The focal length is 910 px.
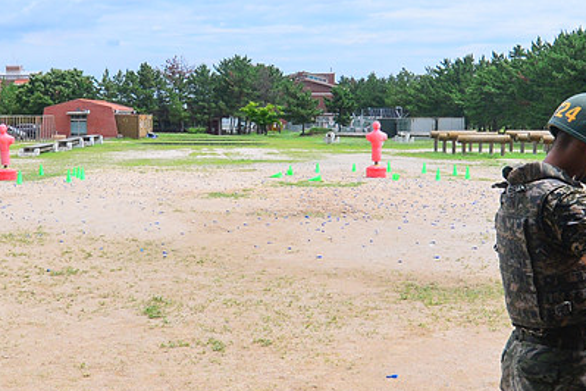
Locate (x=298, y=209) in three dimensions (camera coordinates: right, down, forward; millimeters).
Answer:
(102, 286, 18134)

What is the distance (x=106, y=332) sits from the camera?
8.19 metres

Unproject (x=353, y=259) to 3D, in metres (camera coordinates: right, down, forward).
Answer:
(0.80, 0.87, 12.28)

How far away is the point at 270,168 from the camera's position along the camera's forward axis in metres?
31.6

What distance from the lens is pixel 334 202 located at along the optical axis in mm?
19510

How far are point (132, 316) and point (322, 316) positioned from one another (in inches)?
73.8

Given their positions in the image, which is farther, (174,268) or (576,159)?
(174,268)

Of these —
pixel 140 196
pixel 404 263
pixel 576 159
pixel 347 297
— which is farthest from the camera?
pixel 140 196

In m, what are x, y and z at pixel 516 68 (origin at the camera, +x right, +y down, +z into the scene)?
(15.77, -8.97, 66.81)

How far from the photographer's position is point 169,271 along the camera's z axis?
37.0 ft

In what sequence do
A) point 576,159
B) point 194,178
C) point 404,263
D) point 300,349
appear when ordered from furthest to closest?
point 194,178 > point 404,263 > point 300,349 > point 576,159

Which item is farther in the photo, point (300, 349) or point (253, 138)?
point (253, 138)

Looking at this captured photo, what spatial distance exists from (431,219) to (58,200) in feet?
26.9

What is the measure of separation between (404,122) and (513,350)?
73633 millimetres

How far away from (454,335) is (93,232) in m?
7.99

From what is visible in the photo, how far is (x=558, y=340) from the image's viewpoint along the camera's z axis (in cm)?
323

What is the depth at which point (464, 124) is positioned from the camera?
263 feet

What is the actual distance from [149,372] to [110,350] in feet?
2.53

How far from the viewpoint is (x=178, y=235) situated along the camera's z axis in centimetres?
1438

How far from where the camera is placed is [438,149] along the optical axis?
163 ft

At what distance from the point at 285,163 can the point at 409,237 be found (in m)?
20.2

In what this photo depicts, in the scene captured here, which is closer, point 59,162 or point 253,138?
point 59,162

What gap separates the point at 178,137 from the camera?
7322 centimetres
